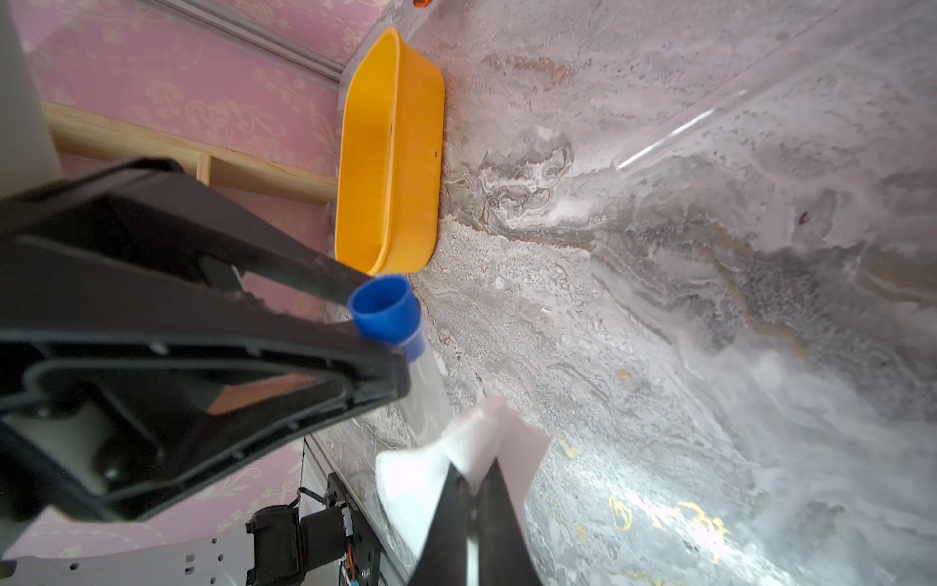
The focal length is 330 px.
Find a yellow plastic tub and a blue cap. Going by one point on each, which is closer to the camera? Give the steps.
Yellow plastic tub: at (401, 123), depth ≈ 31.6 cm
Blue cap: at (385, 320), depth ≈ 7.6 cm
Depths: 7.6 < 31.6
Closer: blue cap
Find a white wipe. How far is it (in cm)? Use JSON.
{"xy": [489, 434], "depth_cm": 8.6}
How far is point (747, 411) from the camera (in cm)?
15.0
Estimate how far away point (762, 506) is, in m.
0.145
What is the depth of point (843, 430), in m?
0.127
